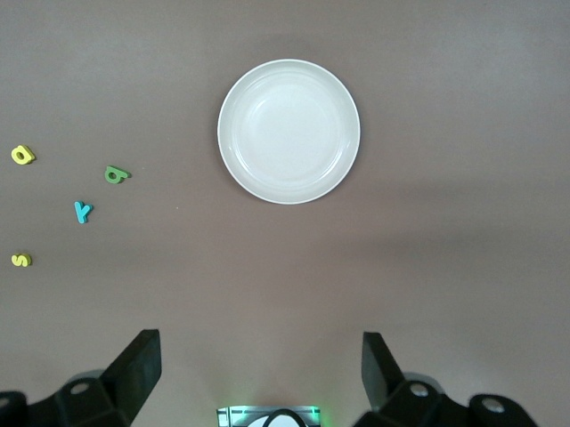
<question>How far back from the lens is the surface at (399,107) (cm)? Answer in a sentence.</question>
<answer>The surface at (399,107) has a depth from the camera of 49.2 centimetres.</answer>
<question>What's the z-distance of the surface at (457,174) from the camera (cm)? Answer in a sentence.</question>
<answer>As far as I can tell, the surface at (457,174) is 52.0 centimetres from the camera.</answer>
<question>How far is the surface at (26,335) away from the surface at (399,107) (cm)? Answer in a sentence.</question>
<answer>The vector from the surface at (26,335) to the surface at (399,107) has a length of 73.5 centimetres.</answer>
